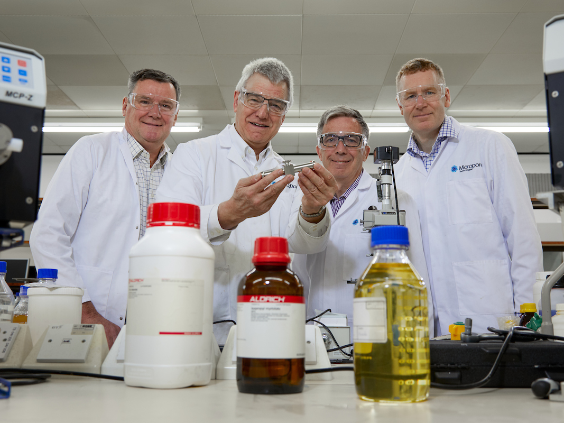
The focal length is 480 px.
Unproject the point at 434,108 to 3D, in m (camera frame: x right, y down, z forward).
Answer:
(0.69, -0.47, 2.17)

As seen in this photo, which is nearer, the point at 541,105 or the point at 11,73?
the point at 11,73

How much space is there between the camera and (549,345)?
28.8 inches

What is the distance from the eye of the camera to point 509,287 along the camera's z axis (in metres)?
1.99

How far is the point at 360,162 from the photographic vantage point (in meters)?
2.22

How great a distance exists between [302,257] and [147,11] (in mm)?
2511

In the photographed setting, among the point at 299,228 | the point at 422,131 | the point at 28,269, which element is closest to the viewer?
the point at 299,228

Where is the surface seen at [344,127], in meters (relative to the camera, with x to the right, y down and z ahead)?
(0.28, -0.37, 2.13)

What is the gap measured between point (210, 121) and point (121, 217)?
12.3 ft

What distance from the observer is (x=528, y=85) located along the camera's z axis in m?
4.70

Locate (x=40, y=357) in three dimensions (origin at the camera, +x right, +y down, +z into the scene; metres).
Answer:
(-0.44, 0.26, 0.86)

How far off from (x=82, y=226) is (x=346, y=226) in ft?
3.73

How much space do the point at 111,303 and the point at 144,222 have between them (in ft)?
1.17

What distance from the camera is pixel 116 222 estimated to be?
203cm

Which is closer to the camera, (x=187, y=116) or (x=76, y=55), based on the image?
(x=76, y=55)

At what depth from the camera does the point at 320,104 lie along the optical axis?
519 cm

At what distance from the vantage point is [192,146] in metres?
1.78

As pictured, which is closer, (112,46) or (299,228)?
(299,228)

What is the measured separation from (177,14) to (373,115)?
2.68 m

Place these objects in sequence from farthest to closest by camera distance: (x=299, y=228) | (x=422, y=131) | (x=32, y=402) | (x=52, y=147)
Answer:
(x=52, y=147)
(x=422, y=131)
(x=299, y=228)
(x=32, y=402)

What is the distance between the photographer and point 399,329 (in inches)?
24.1

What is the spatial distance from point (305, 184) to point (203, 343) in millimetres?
711

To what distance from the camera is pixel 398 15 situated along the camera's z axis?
3587 mm
